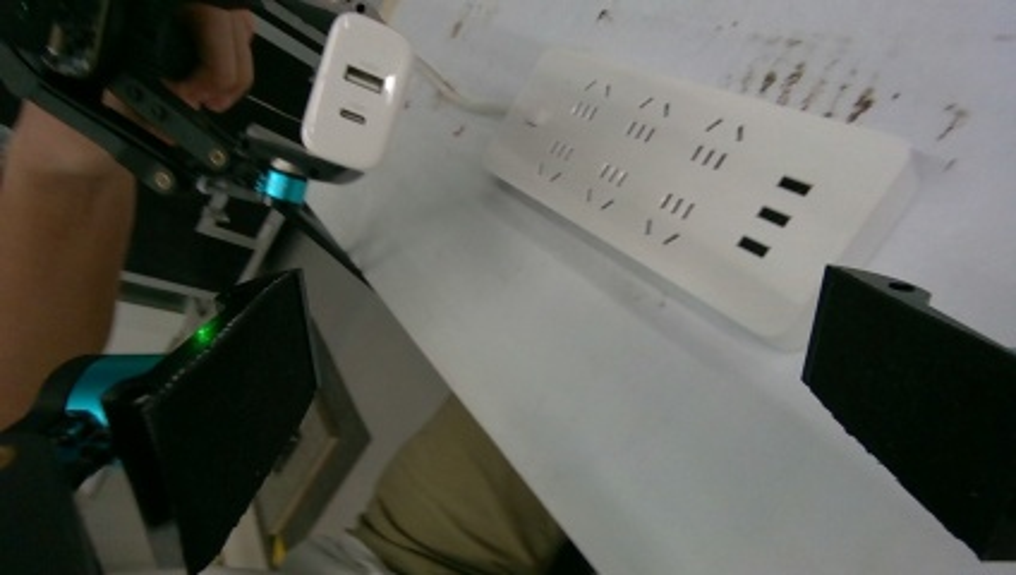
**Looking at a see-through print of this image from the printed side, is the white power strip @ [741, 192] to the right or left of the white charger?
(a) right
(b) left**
(a) right

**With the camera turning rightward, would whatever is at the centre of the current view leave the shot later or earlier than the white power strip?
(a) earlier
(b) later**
(a) earlier

